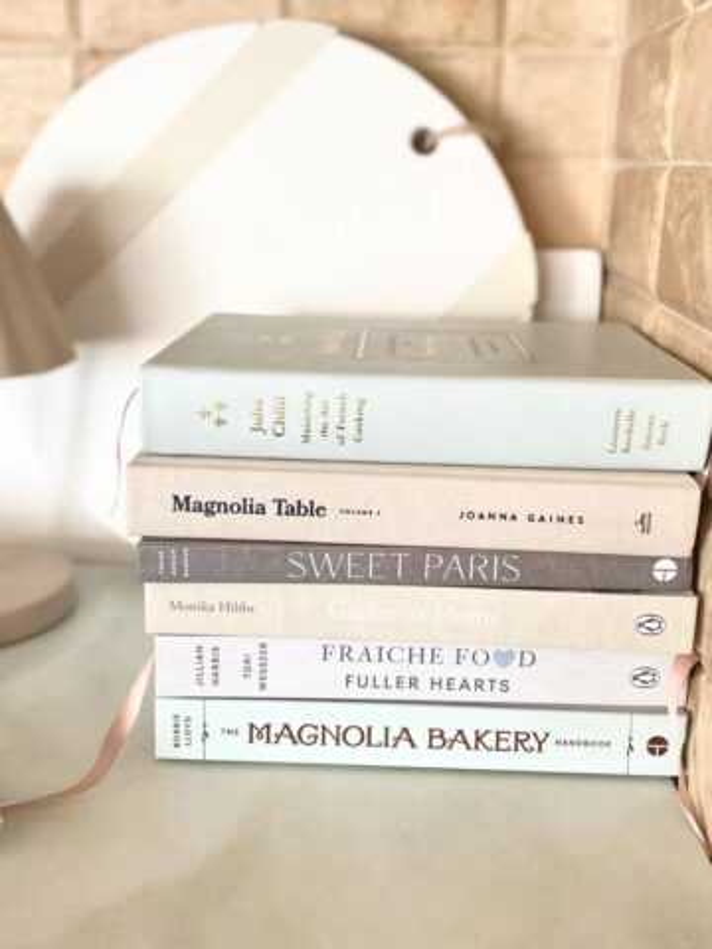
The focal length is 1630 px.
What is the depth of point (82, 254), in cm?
96.2
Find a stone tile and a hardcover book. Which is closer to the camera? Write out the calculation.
Stone tile: at (649, 95), depth ≈ 85.9 cm
Hardcover book: at (412, 507), depth ≈ 74.3 cm
Depths: 74.3 < 85.9
Closer to the camera: hardcover book
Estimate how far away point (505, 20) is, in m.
0.947
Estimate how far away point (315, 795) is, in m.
0.750
